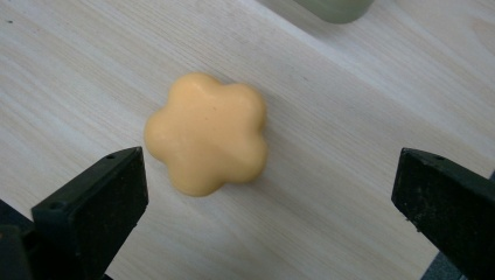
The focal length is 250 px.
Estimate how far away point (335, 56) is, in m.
0.157
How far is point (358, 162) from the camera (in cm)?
15.6
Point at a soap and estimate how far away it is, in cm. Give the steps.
Location: (208, 133)
Endpoints: (203, 73), (206, 195)
Span in the image = √((206 - 203)² + (195 - 73)²) = 122 px
Physical span ≈ 6.4 cm
Depth = focal length · physical span / span in the image = 250 · 6.4 / 122 = 13.1 cm
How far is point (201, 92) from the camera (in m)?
0.130
